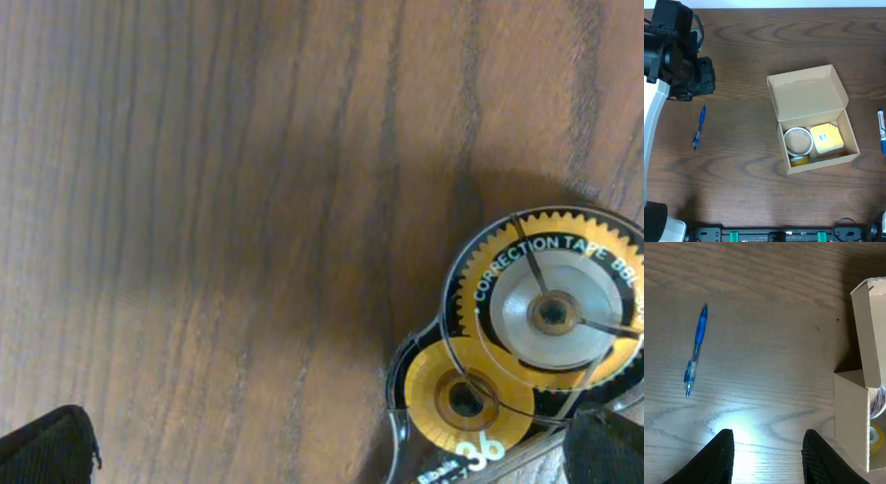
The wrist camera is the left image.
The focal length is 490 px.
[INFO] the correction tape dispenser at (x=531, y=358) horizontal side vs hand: right
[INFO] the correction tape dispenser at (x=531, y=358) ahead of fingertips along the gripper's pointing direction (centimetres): 1.4
